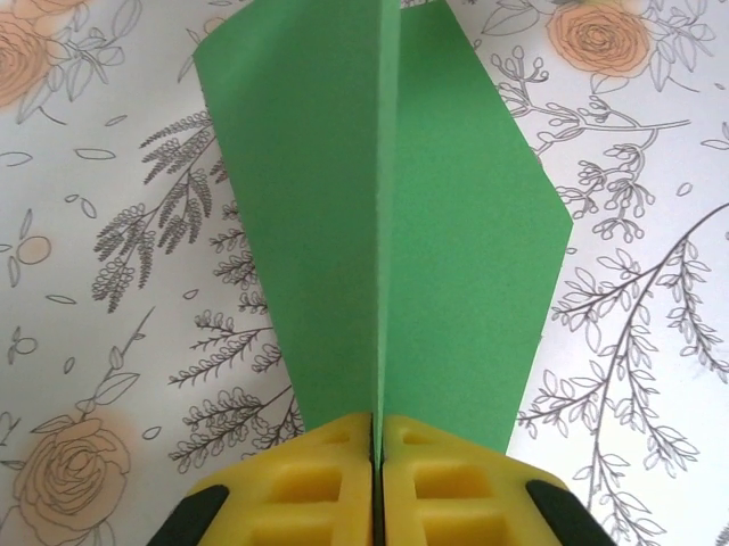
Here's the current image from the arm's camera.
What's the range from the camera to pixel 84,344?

120 millimetres.

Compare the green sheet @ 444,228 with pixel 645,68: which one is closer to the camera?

The green sheet @ 444,228.

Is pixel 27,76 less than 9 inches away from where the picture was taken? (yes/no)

Yes.

